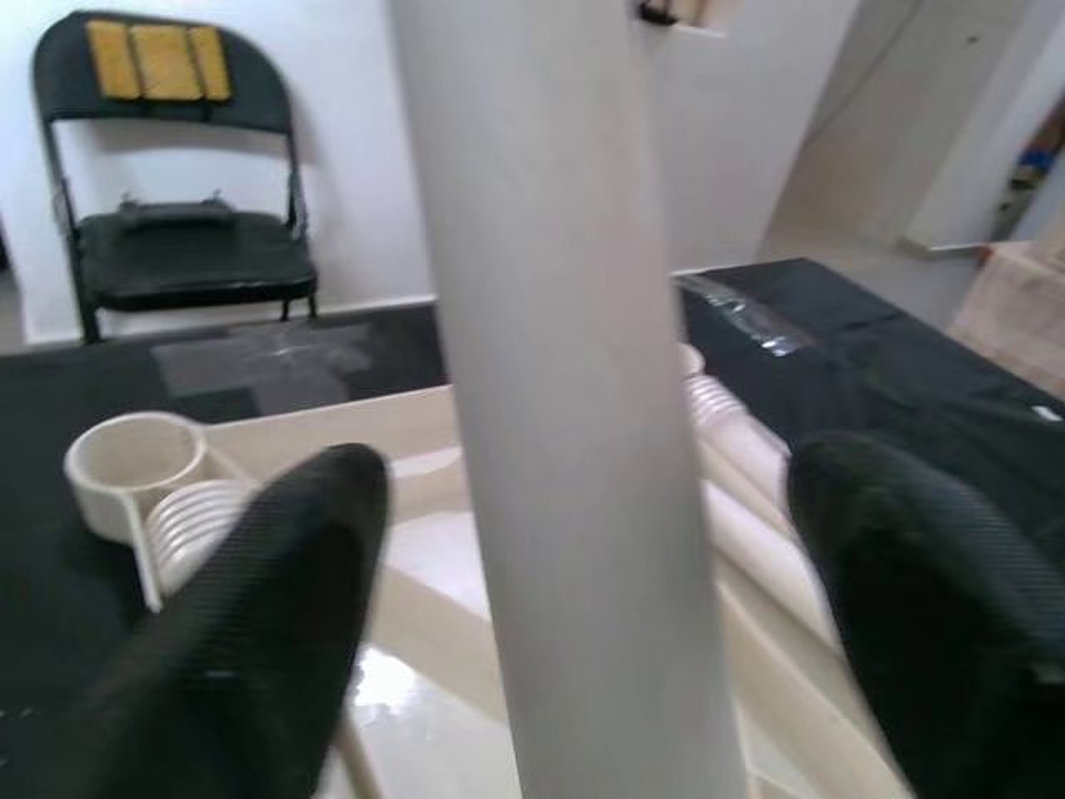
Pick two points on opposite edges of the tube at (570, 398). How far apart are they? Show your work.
Real size ≈ 3.3 cm
Edge pixels: (458, 417), (681, 380)
Apparent size = √((681 - 458)² + (417 - 380)²) = 226 px
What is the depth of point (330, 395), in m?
0.419
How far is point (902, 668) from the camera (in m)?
0.072
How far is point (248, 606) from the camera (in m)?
0.064
